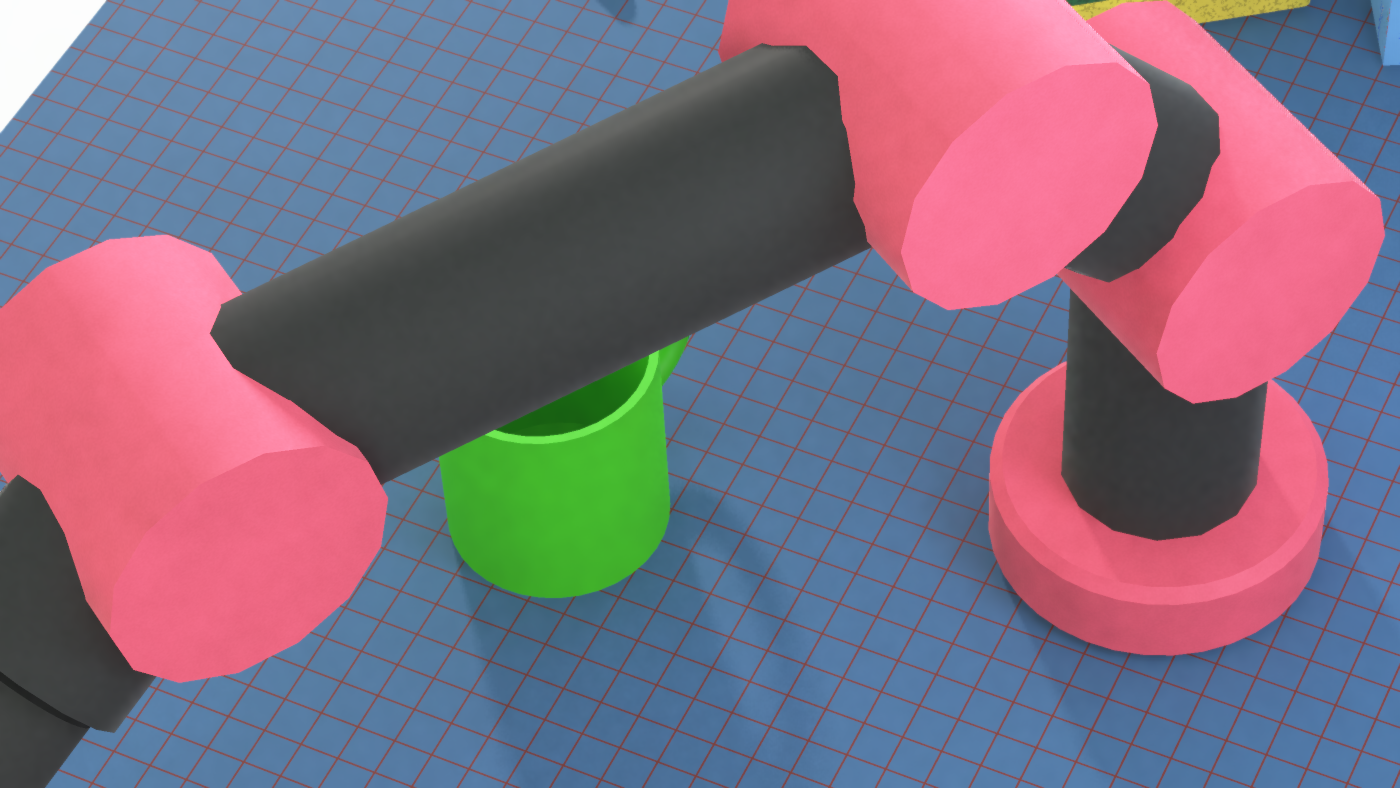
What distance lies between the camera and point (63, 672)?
1050 millimetres

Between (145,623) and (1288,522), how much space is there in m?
0.402

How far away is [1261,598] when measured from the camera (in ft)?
4.142

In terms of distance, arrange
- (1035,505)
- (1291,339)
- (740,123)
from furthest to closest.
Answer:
(1035,505)
(1291,339)
(740,123)

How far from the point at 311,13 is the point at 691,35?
144mm

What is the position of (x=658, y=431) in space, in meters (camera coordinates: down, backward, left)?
(0.012, -1.278, 0.013)

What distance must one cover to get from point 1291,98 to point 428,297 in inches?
19.20

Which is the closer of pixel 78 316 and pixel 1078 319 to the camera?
pixel 78 316

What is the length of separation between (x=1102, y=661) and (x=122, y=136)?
16.62 inches

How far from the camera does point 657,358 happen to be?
4.135ft

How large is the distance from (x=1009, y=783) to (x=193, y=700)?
265 millimetres

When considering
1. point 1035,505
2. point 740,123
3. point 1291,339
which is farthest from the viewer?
point 1035,505

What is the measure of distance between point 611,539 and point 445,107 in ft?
0.762

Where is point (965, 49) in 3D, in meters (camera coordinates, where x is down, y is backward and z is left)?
(-0.090, -1.034, -0.070)

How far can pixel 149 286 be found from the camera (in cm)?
106.5

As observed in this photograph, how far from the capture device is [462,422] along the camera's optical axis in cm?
106.1

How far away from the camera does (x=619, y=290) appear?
3.449ft

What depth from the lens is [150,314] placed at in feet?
3.468

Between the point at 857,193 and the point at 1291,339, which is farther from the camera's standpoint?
the point at 1291,339

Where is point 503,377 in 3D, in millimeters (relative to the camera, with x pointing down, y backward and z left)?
(-4, -1056, 53)

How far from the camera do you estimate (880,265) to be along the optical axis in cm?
139.0

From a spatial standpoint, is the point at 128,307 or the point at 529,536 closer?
the point at 128,307

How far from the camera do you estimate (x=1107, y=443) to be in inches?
48.69
